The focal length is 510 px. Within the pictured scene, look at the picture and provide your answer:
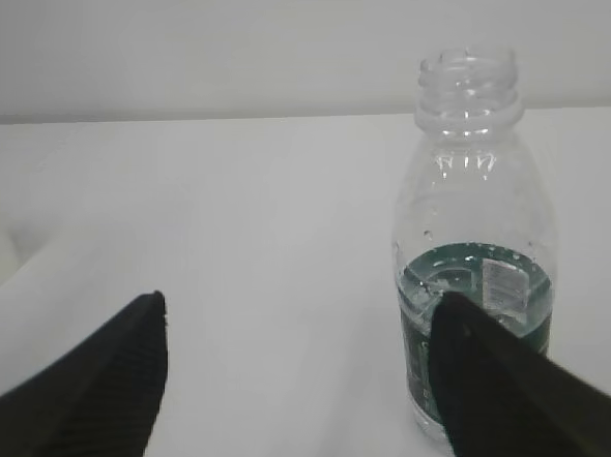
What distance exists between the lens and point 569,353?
26.4cm

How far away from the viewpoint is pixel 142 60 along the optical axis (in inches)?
22.47

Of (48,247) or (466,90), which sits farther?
(48,247)

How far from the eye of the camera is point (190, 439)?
26.1 centimetres

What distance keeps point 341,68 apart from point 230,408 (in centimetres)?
36.2

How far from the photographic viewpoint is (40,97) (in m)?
0.645

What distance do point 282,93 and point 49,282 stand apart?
0.989 feet

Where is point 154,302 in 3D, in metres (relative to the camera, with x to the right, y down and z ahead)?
(-0.032, 0.016, 0.109)

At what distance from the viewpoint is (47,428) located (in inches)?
2.69

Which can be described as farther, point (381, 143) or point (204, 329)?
point (381, 143)

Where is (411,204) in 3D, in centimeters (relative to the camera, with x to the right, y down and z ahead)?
(3.8, -0.9, 18.1)

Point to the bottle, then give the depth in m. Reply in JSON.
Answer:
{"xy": [475, 255], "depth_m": 0.181}

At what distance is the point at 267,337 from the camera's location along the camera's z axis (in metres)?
0.309

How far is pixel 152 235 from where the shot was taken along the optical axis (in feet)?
1.363

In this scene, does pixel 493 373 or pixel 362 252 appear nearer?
pixel 493 373

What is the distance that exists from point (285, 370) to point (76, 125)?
49.8 centimetres

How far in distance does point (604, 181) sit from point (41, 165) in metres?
0.540

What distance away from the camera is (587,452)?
6.4 centimetres
